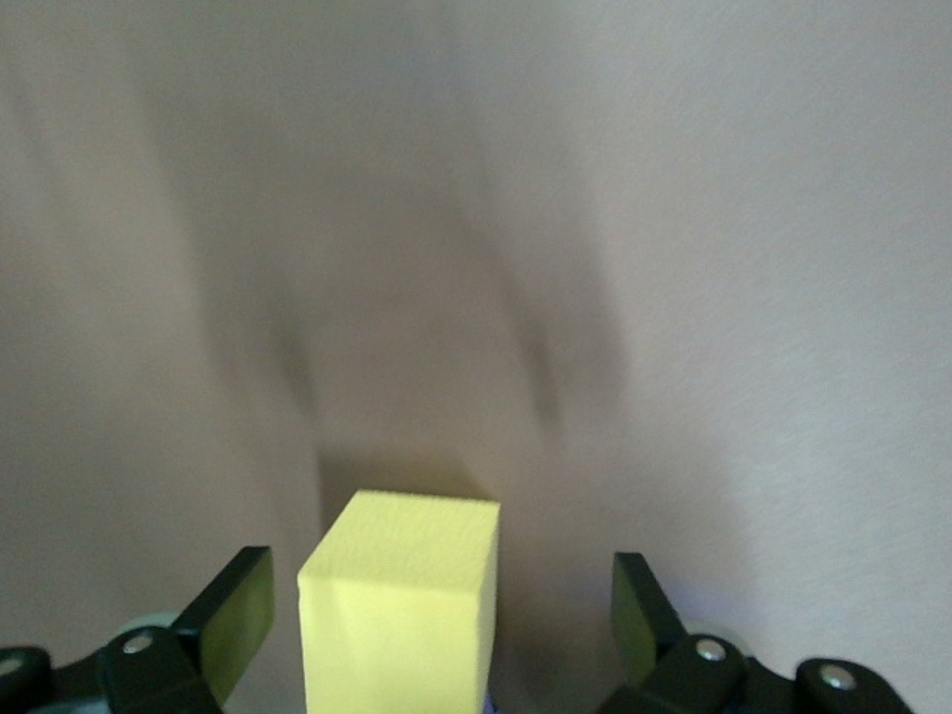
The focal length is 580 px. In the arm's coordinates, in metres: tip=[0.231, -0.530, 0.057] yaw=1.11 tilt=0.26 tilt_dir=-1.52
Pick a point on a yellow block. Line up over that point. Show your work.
Yellow block: at (397, 580)
Spot straight below the gripper: (493, 485)
Error right in the picture ≈ -0.016 m
Error up in the picture ≈ -0.004 m
Picture right, in the arm's axes = (cos(yaw), sin(yaw)) = (cos(1.11), sin(1.11)) = (0.445, 0.896)
Picture up, in the arm's axes = (-sin(yaw), cos(yaw)) = (-0.896, 0.445)
Move = error right · picture right + error up · picture up = -0.016 · (0.445, 0.896) + (-0.004) · (-0.896, 0.445) = (-0.004, -0.016) m
Goal = tip + move = (0.231, -0.530) + (-0.004, -0.016) = (0.227, -0.546) m
Distance to move = √((-0.004)² + (-0.016)²) = 0.016 m
Lined up to begin with (within 0.02 m)? 0.016 < 0.02, so yes
